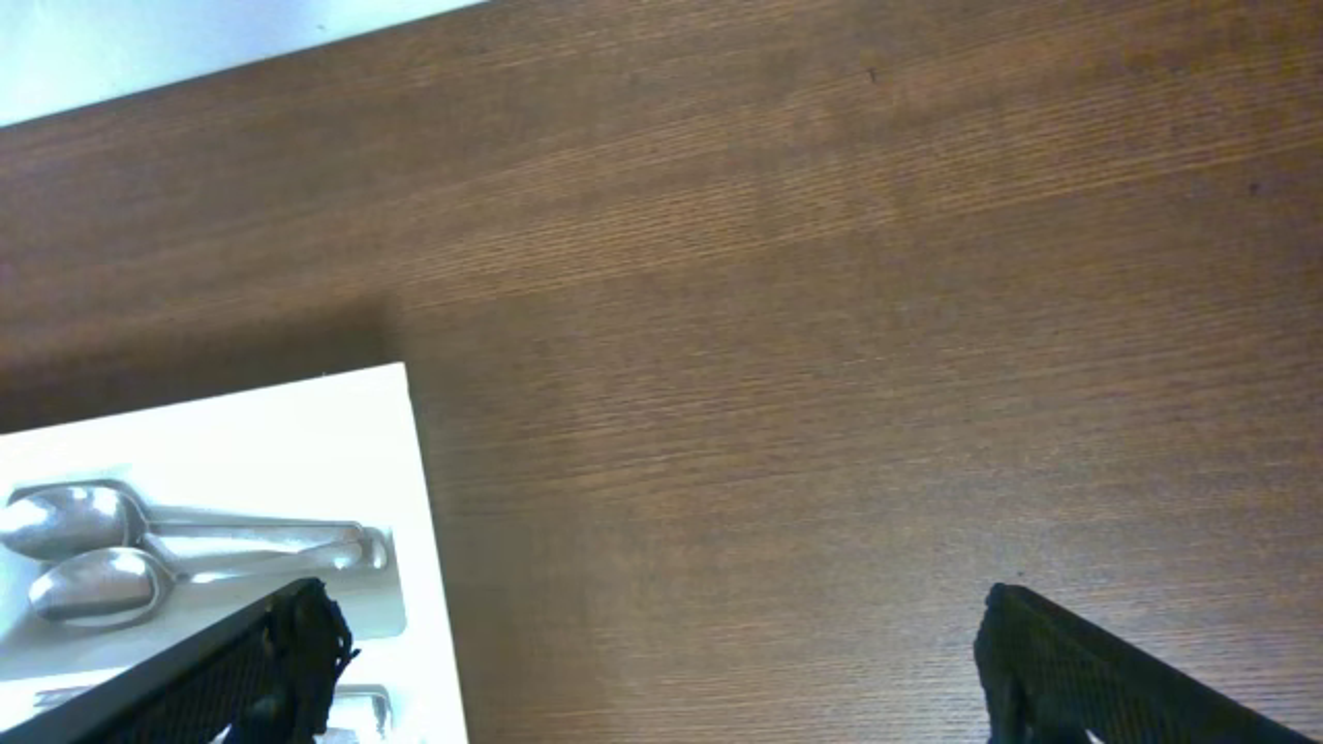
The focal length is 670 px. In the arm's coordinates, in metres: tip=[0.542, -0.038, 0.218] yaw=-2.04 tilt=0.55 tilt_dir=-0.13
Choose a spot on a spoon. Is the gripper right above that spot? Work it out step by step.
Spoon: pixel (67, 519)
Going straight down, the gripper lands at: (753, 487)
Error right in the picture ≈ -0.345 m
Error up in the picture ≈ -0.021 m
Picture right, in the arm's axes = (cos(yaw), sin(yaw)) = (cos(-2.04), sin(-2.04)) = (-0.452, -0.892)
Picture up, in the arm's axes = (-sin(yaw), cos(yaw)) = (0.892, -0.452)
Move = error right * picture right + error up * picture up = -0.345 * (-0.452, -0.892) + (-0.021) * (0.892, -0.452) = (0.137, 0.317) m
New position = tip + move = (0.542, -0.038) + (0.137, 0.317) = (0.679, 0.279) m
Length of the move = sqrt(0.137^2 + 0.317^2) = 0.345 m
Lined up (within 0.02 m)? 0.345 >= 0.02, so no
